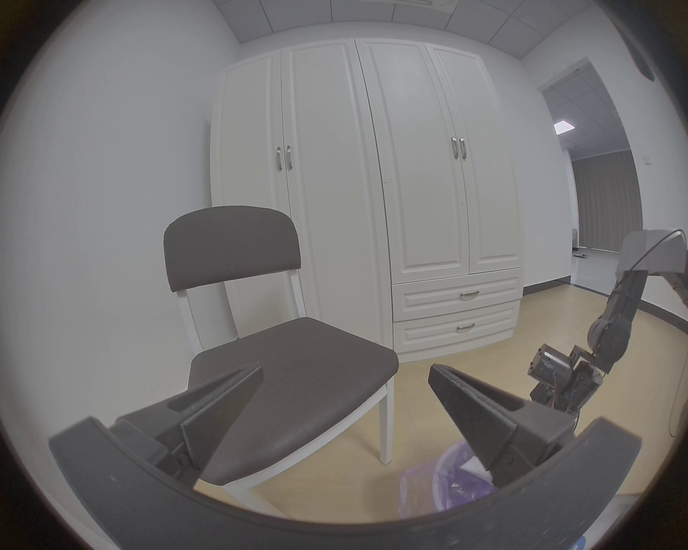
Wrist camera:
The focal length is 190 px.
So is the spot at x=200, y=259 further from the camera than 20 centimetres, would you say? True or false? Answer: true
How far back from the lens is the spot at x=251, y=244, in centimeters? Answer: 49 centimetres
quick q: the spot at x=304, y=210 under 100 centimetres from the cam? True or false? Answer: true
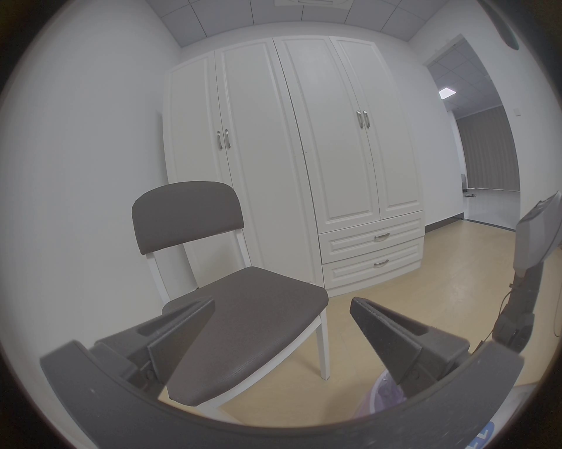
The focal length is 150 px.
So is the spot at x=316, y=223 further from the camera than 50 centimetres, would you say? True or false? Answer: true
How far back from the lens is the spot at x=255, y=163, in centimeters? Answer: 75 centimetres
quick q: the spot at x=290, y=321 under 34 centimetres from the cam? True or false? Answer: true
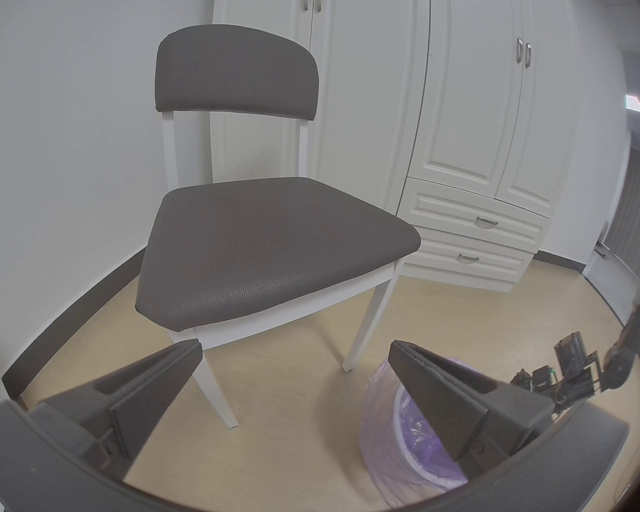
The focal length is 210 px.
So is the spot at x=369, y=372 further from the camera than 140 centimetres, would you say? True or false? Answer: false
How far back from the lens is the spot at x=295, y=66, in centimeters? Answer: 39 centimetres
quick q: the spot at x=127, y=314 under 120 centimetres from the cam? True or false? Answer: true
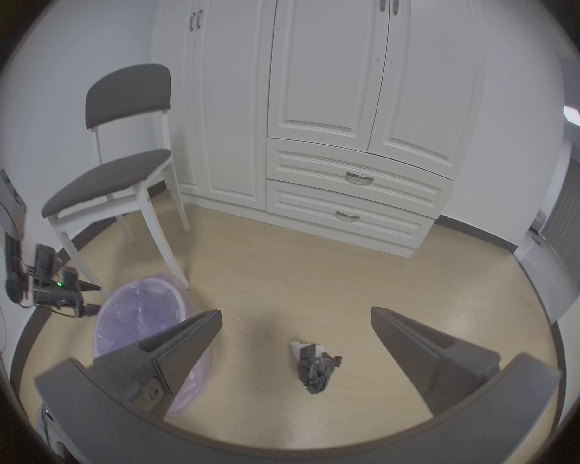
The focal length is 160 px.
So is the spot at x=210, y=248 further from the camera than 48 centimetres, would you say? True or false? Answer: true
How far back from the lens is the spot at x=410, y=289, in centimeters? Answer: 60 centimetres
quick q: the spot at x=348, y=237 under 40 centimetres from the cam? True or false? Answer: false
